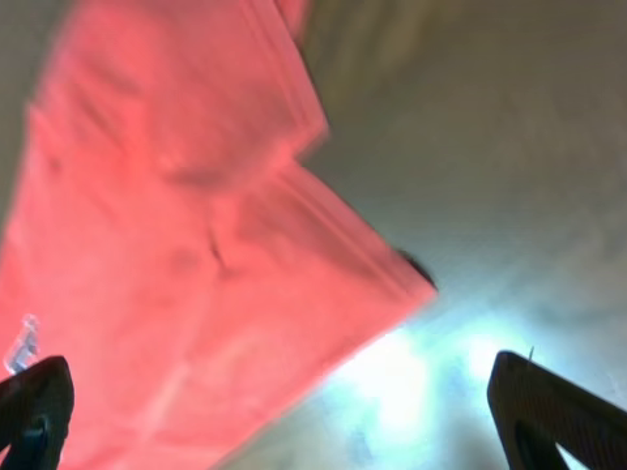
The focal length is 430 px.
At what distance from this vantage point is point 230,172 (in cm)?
27.9

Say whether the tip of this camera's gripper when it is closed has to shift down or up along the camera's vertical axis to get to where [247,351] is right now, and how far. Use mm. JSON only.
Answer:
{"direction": "down", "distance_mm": 53}

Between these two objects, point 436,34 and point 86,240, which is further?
point 86,240

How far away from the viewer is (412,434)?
322 millimetres

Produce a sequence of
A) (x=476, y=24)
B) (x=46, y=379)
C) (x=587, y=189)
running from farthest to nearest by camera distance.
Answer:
(x=587, y=189) → (x=476, y=24) → (x=46, y=379)

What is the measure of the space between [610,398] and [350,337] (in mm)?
178

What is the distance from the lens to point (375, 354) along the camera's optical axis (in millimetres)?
307

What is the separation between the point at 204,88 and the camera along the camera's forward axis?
26.5 cm

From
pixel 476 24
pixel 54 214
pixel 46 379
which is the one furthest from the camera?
pixel 54 214

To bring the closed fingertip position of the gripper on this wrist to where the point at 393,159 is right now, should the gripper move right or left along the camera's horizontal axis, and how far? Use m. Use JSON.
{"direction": "right", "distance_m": 0.058}

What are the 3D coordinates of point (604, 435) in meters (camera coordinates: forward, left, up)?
(0.068, -0.044, -0.030)

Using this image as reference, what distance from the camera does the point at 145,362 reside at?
0.32 metres

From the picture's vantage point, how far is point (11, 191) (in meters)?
0.29

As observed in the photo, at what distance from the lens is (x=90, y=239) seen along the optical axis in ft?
0.98

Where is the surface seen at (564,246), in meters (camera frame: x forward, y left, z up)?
(0.276, -0.155, -0.007)

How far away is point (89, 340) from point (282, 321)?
0.16m

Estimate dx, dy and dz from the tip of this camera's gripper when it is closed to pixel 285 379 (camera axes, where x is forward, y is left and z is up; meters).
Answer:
(0.223, 0.013, -0.074)

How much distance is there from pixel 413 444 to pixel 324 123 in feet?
0.80

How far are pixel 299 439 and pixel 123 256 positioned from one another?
19.6 cm

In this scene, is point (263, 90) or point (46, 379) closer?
point (46, 379)

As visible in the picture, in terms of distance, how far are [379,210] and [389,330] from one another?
0.282 ft

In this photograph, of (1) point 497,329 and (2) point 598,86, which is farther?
(1) point 497,329

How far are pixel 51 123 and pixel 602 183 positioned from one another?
0.35 m

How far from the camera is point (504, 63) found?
9.86 inches

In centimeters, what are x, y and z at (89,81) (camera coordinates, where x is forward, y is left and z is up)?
(26.8, 14.9, 10.2)

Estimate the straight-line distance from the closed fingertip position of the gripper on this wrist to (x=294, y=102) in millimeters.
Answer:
206

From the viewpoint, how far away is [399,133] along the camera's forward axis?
265 millimetres
